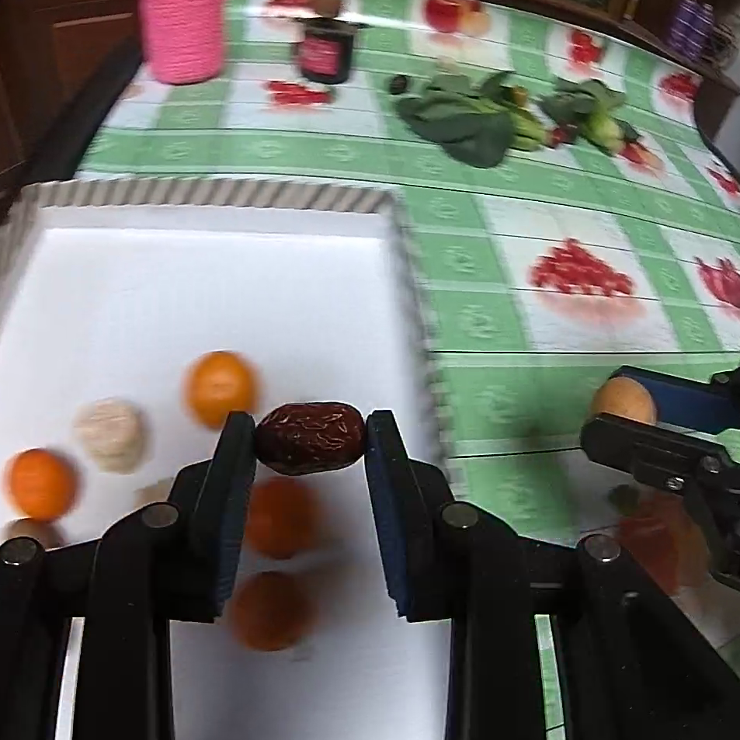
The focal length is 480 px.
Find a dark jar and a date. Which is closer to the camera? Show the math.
Dark jar: pixel (326, 53), depth ≈ 40.6 cm
Date: pixel (309, 449), depth ≈ 11.2 cm
Comparison: 11.2 < 40.6
Closer: date
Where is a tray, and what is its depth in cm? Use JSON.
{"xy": [208, 275], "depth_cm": 26.3}
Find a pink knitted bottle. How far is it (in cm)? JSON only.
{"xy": [182, 19], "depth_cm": 35.8}
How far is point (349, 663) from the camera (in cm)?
14.6
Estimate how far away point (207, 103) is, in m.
0.390
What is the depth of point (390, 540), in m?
0.081
